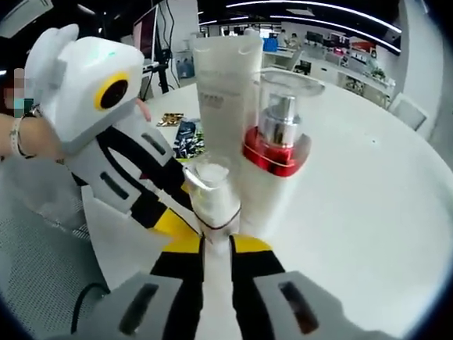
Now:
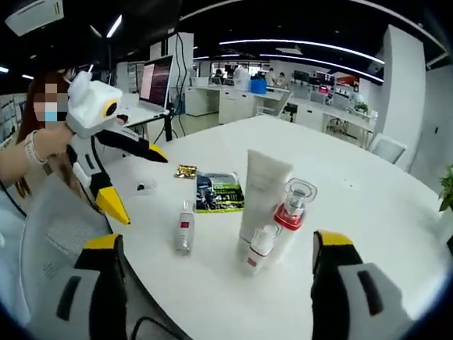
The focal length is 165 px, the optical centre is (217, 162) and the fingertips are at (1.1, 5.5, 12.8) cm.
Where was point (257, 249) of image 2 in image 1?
[204, 218]
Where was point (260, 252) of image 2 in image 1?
[209, 223]
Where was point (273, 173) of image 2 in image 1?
[233, 65]
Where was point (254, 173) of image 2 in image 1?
[203, 73]
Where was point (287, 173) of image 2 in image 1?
[256, 58]
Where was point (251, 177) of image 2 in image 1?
[201, 81]
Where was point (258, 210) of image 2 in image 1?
[214, 142]
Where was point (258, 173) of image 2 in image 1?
[210, 71]
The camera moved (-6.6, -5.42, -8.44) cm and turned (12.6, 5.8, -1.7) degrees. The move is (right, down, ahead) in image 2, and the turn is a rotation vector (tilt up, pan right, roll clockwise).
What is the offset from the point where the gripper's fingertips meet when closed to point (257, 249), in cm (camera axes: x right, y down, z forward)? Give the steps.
Match in image 1: (204, 218)
Lens distortion: too large to triangulate
Depth ≈ 18.6 cm
Right of the camera ≈ 5.1 cm
Down from the camera ≈ 11.2 cm
From the fingertips = (right, down, depth) − fingertips = (5.1, 11.2, 18.6) − (1.1, 5.5, 12.8) = (4.0, 5.7, 5.8) cm
Between the fingers? no
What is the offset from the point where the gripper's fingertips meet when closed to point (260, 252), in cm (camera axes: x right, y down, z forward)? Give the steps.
Match in image 1: (209, 223)
Lens distortion: too large to triangulate
Depth ≈ 18.4 cm
Right of the camera ≈ 5.5 cm
Down from the camera ≈ 11.6 cm
From the fingertips = (right, down, depth) − fingertips = (5.5, 11.6, 18.4) − (1.1, 5.5, 12.8) = (4.4, 6.1, 5.6) cm
Between the fingers? no
